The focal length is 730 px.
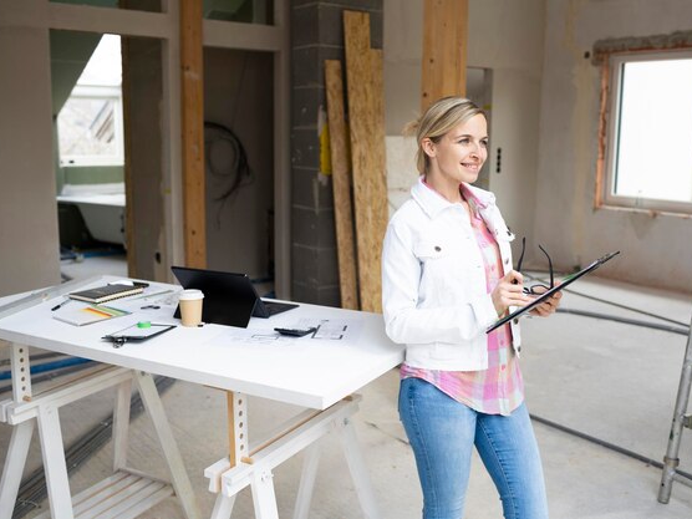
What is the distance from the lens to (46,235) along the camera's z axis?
4.84 meters

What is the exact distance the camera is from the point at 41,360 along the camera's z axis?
176 inches

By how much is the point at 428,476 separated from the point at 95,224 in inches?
291

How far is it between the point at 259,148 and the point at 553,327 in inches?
114

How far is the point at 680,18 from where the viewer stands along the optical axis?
20.8 feet

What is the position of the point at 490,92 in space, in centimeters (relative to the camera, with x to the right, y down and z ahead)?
(143, -165, 720)

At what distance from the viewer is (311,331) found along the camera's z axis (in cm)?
221

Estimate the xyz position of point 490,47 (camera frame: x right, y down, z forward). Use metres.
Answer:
(1.40, -2.04, 7.04)

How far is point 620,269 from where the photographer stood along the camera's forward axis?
7.11 metres

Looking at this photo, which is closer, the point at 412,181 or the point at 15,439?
the point at 15,439

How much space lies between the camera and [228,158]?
20.5 feet

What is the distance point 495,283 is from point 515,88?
19.3ft

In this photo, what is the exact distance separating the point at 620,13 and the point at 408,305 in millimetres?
5998

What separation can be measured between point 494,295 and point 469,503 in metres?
1.41

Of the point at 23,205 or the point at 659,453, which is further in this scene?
the point at 23,205

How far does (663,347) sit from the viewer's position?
4.86 m

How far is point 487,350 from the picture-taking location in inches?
73.1

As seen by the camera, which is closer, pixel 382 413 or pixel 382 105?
pixel 382 413

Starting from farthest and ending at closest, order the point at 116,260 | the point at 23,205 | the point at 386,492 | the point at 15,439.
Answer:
the point at 116,260 > the point at 23,205 > the point at 386,492 > the point at 15,439

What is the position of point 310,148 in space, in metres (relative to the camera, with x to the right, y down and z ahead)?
(-0.26, -0.82, 5.40)

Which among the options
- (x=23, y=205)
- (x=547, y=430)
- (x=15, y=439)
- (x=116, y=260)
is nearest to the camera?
(x=15, y=439)

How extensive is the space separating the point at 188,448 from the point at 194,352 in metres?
1.50

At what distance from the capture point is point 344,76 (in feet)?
17.5
